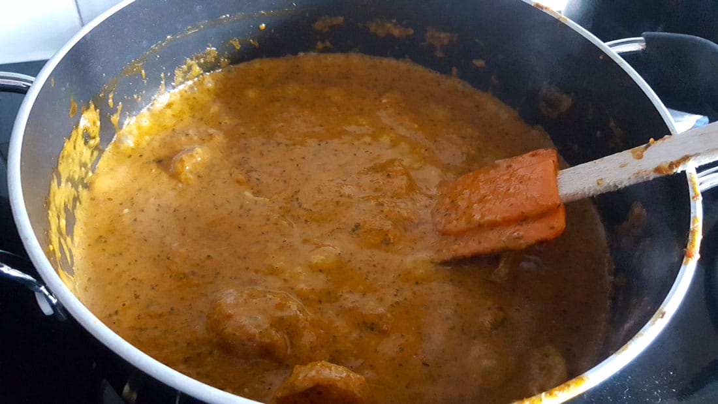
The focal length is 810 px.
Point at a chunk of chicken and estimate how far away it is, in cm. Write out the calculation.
Position in the image: (263, 326)
Opposite edges: (209, 310), (317, 342)
Size in pixels = sqrt((317 - 209)^2 + (342 - 310)^2) = 113 px
Physical size: about 4.7 cm
Depth = focal length * physical size / size in pixels = 810 * 4.7 / 113 = 33.7 cm
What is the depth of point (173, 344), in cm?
34.4
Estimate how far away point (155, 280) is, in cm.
36.8
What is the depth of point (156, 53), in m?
0.442
